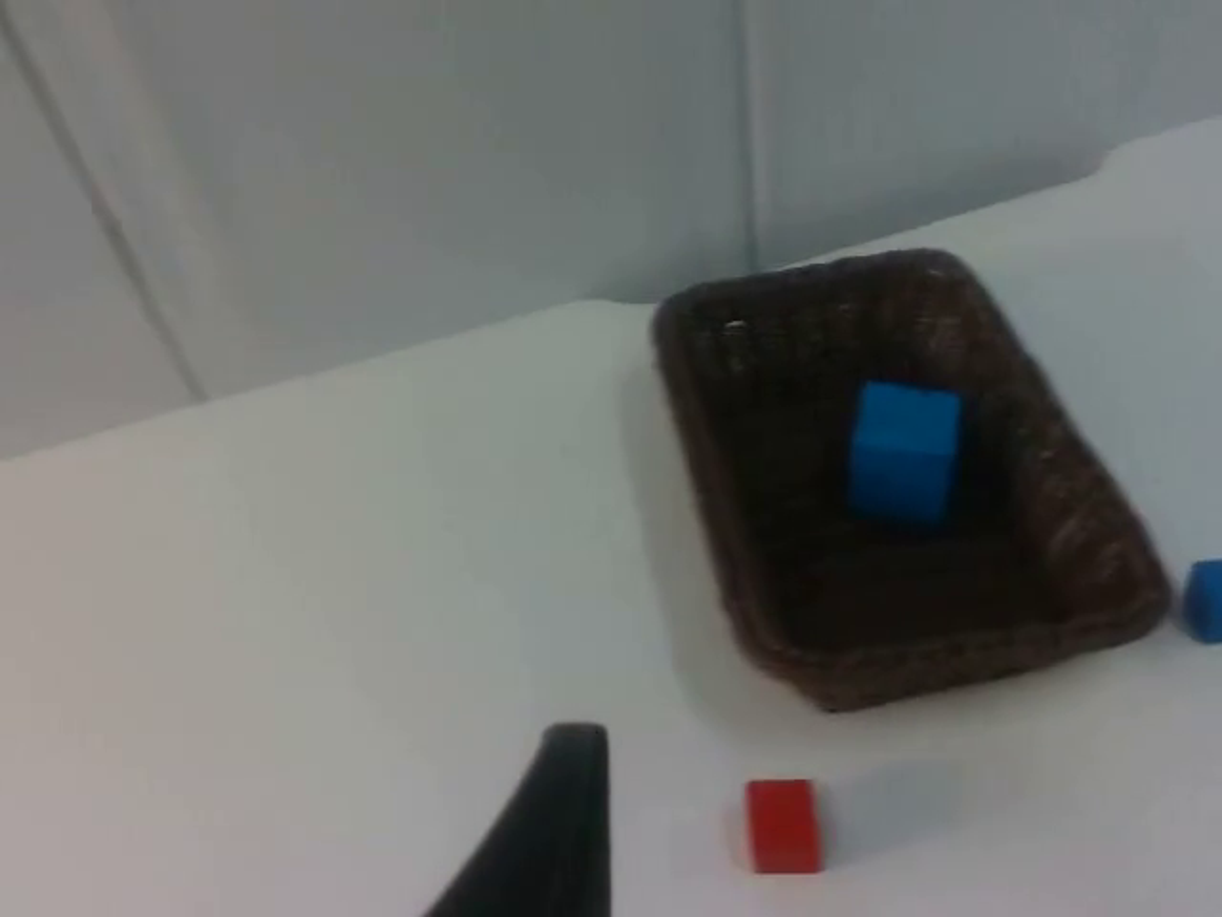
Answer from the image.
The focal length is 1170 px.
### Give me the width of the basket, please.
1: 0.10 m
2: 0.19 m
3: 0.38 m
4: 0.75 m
2

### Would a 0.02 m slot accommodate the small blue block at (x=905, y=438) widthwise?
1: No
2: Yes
1

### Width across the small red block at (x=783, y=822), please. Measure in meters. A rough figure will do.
0.03 m

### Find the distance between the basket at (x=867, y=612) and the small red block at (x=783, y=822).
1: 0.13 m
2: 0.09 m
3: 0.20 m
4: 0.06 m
1

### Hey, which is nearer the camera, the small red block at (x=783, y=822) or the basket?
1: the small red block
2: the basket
1

